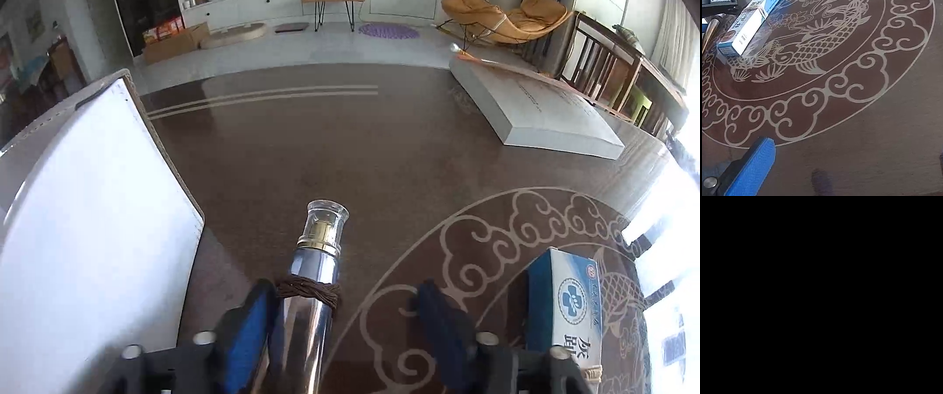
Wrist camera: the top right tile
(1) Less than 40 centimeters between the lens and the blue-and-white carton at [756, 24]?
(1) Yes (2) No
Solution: (1) Yes
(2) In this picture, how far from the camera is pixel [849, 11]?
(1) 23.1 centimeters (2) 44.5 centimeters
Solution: (1) 23.1 centimeters
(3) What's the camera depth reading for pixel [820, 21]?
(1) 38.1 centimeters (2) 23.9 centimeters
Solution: (2) 23.9 centimeters
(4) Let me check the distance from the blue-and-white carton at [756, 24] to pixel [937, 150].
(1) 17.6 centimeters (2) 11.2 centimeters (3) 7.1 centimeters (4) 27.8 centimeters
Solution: (4) 27.8 centimeters
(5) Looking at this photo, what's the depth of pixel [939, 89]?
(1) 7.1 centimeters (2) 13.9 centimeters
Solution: (2) 13.9 centimeters
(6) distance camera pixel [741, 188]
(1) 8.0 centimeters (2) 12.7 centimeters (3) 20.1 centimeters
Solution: (1) 8.0 centimeters
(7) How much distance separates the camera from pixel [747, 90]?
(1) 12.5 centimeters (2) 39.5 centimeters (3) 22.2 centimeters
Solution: (3) 22.2 centimeters
